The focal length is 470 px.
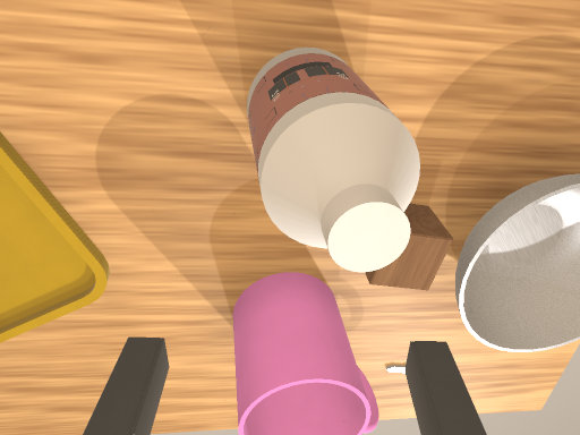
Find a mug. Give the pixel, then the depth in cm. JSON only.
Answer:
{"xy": [296, 350], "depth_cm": 28.8}

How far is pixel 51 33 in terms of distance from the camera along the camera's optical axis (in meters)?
0.247

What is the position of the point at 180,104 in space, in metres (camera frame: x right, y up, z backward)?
(-0.064, 0.066, -0.276)

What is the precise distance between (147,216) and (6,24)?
0.430ft

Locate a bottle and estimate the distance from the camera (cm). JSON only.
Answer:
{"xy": [332, 159], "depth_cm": 17.8}

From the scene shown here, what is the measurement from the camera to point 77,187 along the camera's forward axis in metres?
0.294

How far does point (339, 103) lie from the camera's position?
185 mm

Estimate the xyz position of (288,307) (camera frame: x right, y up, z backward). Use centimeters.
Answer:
(-0.1, -6.1, -32.0)

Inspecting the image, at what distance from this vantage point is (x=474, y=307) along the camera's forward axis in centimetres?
35.9

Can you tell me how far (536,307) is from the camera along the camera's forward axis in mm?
377

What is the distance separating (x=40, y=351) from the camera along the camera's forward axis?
1.180 feet

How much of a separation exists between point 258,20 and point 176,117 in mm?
73

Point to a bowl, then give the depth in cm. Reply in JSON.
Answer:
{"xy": [525, 270], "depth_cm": 37.8}

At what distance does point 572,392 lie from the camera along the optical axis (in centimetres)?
171.2

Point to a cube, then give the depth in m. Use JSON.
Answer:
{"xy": [417, 253], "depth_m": 0.303}

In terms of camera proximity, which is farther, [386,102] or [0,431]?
[0,431]

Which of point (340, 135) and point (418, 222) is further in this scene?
point (418, 222)

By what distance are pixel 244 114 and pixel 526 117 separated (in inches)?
7.27

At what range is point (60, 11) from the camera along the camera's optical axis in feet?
0.795

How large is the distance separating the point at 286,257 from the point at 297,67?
5.92 inches

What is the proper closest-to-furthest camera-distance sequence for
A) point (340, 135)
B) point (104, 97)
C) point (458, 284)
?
point (340, 135), point (104, 97), point (458, 284)
